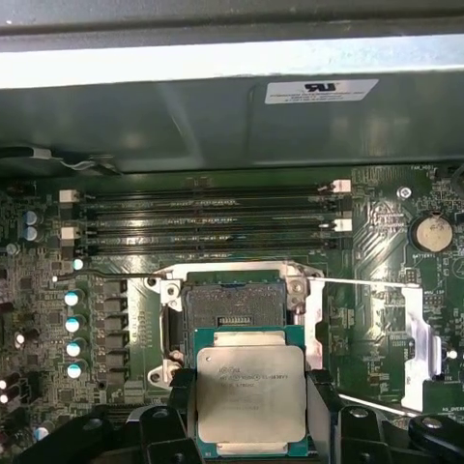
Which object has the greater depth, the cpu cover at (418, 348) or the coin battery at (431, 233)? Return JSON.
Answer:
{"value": "coin battery"}
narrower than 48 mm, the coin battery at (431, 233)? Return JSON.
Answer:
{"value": true}
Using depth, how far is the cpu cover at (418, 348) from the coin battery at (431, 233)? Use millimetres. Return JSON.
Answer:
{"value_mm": 71}
